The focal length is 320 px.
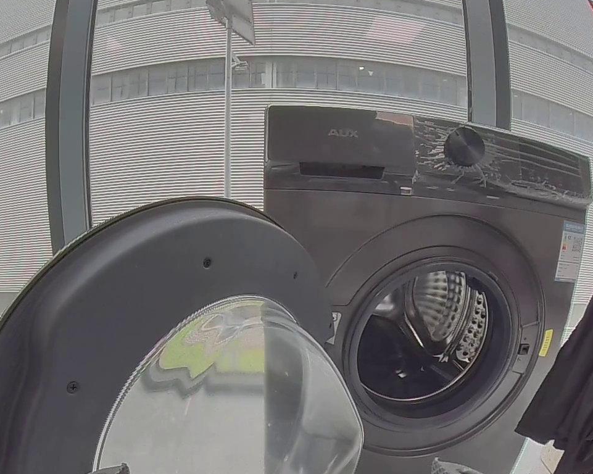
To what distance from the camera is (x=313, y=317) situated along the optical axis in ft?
1.284

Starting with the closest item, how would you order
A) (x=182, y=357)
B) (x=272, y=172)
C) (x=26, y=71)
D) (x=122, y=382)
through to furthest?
1. (x=122, y=382)
2. (x=182, y=357)
3. (x=272, y=172)
4. (x=26, y=71)

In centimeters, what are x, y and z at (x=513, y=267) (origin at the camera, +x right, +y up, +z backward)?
(37.2, -3.7, -49.5)

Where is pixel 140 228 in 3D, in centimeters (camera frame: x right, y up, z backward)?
(-10.2, 0.8, -20.0)

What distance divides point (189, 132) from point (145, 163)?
0.635 ft

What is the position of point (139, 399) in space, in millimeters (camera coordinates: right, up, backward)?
(-109, -109, -186)

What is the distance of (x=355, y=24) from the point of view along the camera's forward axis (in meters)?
1.087

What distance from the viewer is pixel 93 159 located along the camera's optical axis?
3.574 feet

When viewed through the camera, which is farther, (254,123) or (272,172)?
(254,123)

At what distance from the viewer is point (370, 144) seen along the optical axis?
461 millimetres

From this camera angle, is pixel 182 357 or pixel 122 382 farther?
pixel 182 357

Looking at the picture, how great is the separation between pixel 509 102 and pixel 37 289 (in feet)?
4.276

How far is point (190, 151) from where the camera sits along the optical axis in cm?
110.1

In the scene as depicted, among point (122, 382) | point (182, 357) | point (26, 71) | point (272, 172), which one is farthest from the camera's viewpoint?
point (26, 71)

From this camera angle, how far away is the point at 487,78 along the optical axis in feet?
3.290

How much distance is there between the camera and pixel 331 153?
1.501ft

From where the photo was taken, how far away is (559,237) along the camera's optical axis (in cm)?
48.9

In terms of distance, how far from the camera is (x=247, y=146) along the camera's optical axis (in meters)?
1.096

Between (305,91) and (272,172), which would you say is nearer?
(272,172)

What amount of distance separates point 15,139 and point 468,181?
4.771 ft

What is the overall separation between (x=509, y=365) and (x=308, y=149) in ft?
1.729

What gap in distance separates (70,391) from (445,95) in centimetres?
133.1

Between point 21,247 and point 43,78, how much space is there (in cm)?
65.6
